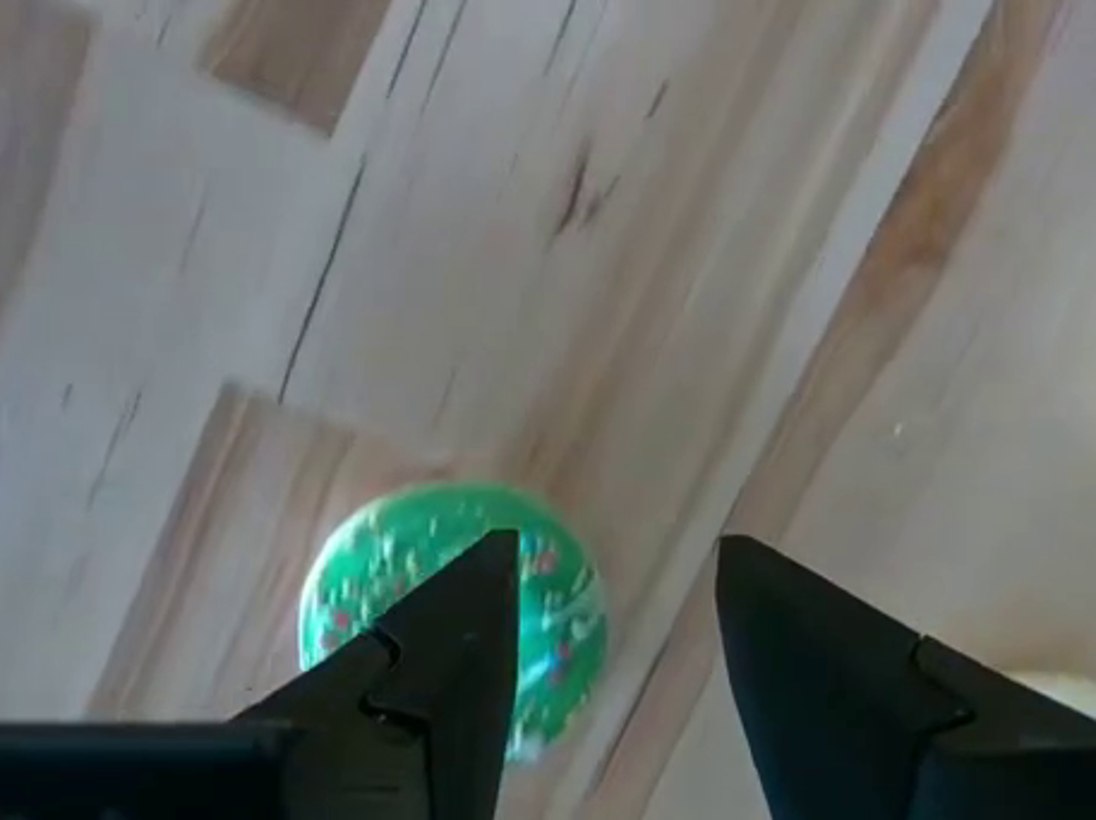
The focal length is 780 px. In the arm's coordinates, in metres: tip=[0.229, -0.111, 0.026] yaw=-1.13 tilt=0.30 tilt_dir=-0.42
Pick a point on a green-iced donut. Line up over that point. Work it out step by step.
Green-iced donut: at (418, 526)
Going straight down, the gripper lands at: (579, 518)
Error right in the picture ≈ -0.029 m
Error up in the picture ≈ 0.002 m
Picture right, in the arm's axes = (cos(yaw), sin(yaw)) = (cos(-1.13), sin(-1.13)) = (0.427, -0.904)
Picture up, in the arm's axes = (-sin(yaw), cos(yaw)) = (0.904, 0.427)
Move = error right · picture right + error up · picture up = -0.029 · (0.427, -0.904) + 0.002 · (0.904, 0.427) = (-0.011, 0.027) m
Target = tip + move = (0.229, -0.111) + (-0.011, 0.027) = (0.218, -0.084) m
Length of the move = √((-0.011)² + 0.027²) = 0.029 m
Lined up already (within 0.02 m)? 0.029 ≥ 0.02, so no
